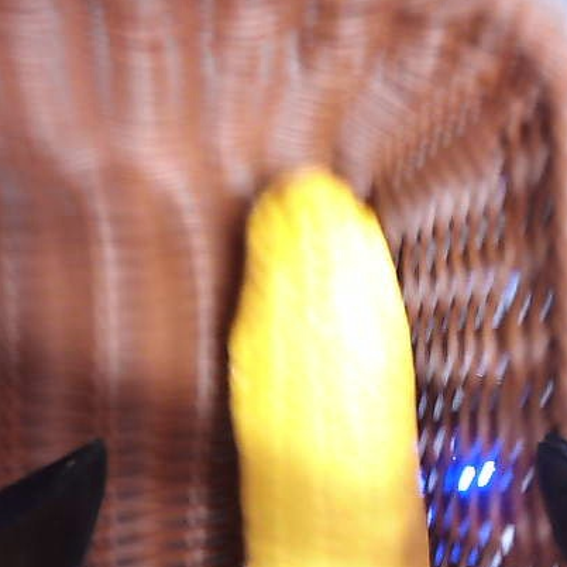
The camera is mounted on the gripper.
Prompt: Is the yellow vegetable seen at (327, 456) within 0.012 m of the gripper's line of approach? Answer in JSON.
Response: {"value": false}

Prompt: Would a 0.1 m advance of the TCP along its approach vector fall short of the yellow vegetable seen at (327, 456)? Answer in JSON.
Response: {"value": false}

